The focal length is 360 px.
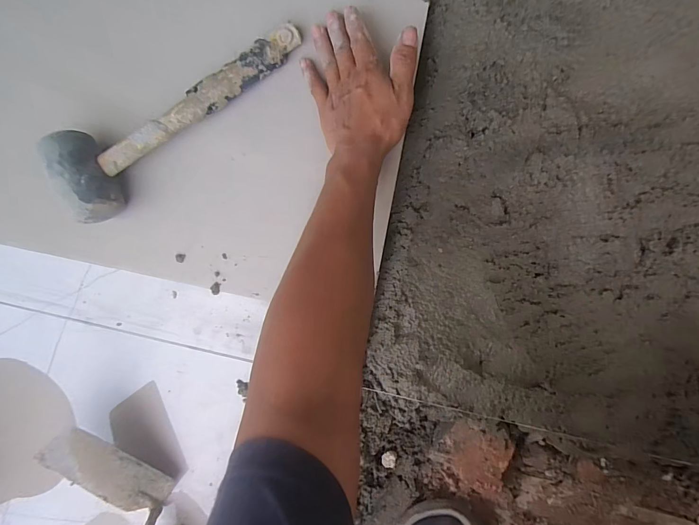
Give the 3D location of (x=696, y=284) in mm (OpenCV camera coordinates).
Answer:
(331, 21, 343)

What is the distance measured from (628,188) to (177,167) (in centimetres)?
46.3

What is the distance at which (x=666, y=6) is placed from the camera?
33.7 centimetres

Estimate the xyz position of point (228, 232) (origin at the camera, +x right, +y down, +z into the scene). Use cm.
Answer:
(-13.7, -3.4, 40.7)

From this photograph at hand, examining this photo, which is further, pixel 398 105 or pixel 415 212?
pixel 415 212

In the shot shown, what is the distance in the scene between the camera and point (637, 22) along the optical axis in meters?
0.342

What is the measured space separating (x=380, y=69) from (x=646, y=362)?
37.9cm

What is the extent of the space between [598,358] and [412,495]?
0.267 meters

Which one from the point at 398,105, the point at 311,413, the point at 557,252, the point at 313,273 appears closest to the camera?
the point at 311,413

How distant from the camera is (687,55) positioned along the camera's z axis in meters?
0.336

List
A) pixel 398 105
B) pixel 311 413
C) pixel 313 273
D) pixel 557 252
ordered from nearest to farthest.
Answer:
pixel 311 413
pixel 313 273
pixel 398 105
pixel 557 252

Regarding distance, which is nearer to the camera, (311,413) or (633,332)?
(311,413)

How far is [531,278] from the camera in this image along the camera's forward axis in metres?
0.365

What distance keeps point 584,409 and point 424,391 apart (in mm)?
164

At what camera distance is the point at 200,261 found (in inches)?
16.12

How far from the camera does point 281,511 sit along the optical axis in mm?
164

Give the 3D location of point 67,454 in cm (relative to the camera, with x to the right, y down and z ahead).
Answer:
(-30.9, 21.0, 39.4)

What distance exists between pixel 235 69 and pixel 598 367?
0.476 m

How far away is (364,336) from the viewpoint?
0.260m

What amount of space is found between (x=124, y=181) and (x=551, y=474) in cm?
58.5

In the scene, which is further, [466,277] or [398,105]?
[466,277]

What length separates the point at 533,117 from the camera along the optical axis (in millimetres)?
358

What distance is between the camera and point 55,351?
2.574 ft
